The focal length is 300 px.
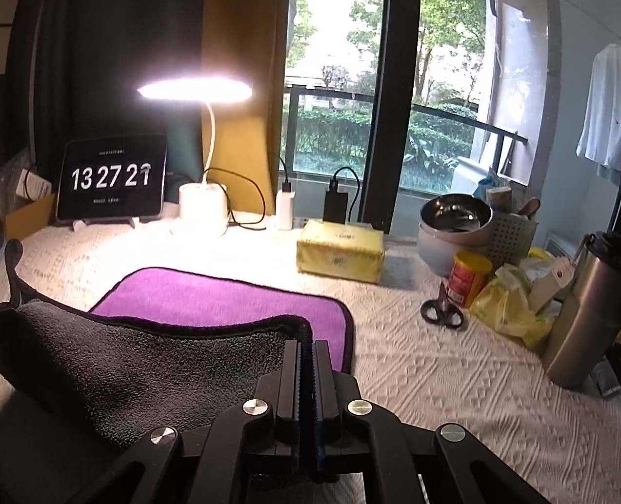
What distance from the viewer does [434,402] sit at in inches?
8.98

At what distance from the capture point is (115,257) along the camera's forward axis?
1.307 feet

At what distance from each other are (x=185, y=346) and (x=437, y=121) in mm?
2364

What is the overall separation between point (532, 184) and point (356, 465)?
237.0cm

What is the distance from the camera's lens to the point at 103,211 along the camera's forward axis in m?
0.491

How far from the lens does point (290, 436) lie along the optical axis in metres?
0.068

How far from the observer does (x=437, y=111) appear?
180.3 centimetres

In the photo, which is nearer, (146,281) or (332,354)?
(332,354)

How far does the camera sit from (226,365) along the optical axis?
0.142 metres

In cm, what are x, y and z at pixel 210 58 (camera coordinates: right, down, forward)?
(-16.9, -33.6, 41.8)

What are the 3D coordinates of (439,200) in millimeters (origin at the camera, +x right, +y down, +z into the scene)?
(216, -89, 468)

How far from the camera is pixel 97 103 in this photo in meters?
0.486

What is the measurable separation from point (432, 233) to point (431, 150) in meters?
2.011

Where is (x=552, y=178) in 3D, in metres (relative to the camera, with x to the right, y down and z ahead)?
(1.781, -0.570, 1.633)

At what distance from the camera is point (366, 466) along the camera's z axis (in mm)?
61

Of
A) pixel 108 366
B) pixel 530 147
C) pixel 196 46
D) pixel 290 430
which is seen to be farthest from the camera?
pixel 530 147

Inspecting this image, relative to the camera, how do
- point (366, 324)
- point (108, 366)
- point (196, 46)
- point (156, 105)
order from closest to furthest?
point (108, 366)
point (366, 324)
point (196, 46)
point (156, 105)

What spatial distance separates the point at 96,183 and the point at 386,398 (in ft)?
2.040

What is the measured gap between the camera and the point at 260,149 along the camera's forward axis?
0.492 metres

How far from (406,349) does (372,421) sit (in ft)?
0.803

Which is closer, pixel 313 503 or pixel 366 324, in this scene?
pixel 313 503

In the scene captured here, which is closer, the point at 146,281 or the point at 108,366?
the point at 108,366

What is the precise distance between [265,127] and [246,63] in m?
0.118
